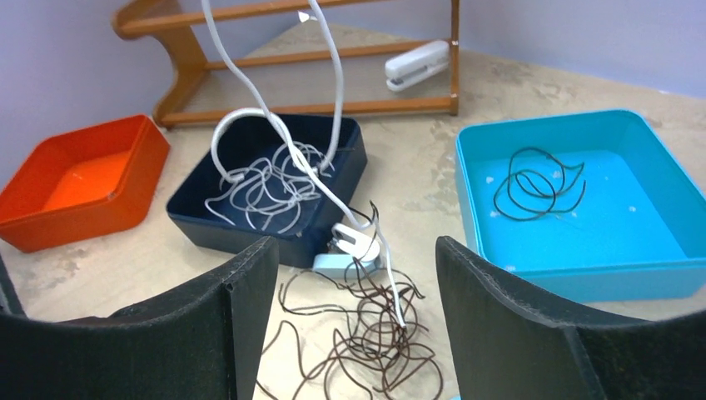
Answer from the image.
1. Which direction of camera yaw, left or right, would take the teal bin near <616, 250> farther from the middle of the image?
left
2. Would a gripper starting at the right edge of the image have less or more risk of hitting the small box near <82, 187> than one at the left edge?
less
